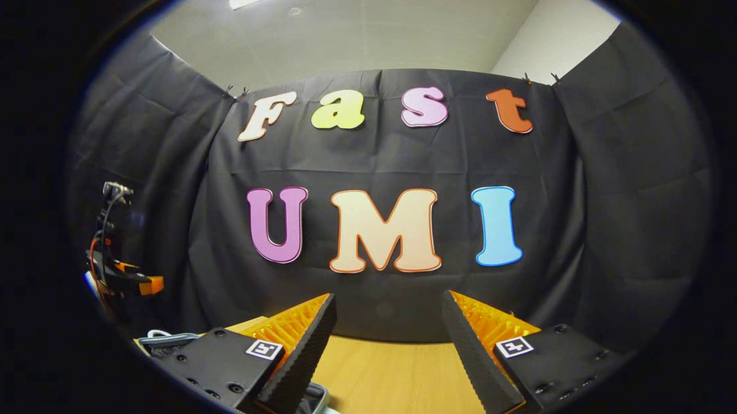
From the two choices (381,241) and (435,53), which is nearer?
(381,241)

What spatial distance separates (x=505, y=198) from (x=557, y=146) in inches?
16.75

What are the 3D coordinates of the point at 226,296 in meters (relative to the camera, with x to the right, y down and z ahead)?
(-0.692, 0.484, 0.779)

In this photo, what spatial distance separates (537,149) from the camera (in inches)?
26.54

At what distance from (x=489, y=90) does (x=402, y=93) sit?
440 millimetres

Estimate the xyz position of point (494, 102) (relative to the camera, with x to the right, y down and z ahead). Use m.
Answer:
(0.578, -0.557, 0.765)

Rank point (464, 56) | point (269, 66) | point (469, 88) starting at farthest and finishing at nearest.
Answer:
1. point (269, 66)
2. point (464, 56)
3. point (469, 88)

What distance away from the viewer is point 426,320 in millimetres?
650

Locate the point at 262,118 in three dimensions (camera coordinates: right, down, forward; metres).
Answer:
(-0.574, -0.517, 0.948)

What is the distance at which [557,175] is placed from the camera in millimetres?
625

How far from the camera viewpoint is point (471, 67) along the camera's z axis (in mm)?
1816

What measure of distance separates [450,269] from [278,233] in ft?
2.152

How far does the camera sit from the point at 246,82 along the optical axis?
2.190 metres

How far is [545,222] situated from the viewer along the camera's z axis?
61.2 cm

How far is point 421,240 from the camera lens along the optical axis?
724 mm

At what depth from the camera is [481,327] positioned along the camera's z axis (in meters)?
0.091

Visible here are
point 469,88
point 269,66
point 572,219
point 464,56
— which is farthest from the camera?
point 269,66

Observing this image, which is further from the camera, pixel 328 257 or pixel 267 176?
pixel 267 176

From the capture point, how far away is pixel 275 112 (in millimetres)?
946

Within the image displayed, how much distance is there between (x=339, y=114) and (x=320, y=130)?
0.402 ft

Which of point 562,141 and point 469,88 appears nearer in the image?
point 562,141

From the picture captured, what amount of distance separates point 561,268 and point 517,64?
6.611 feet

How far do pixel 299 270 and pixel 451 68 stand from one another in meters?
2.718
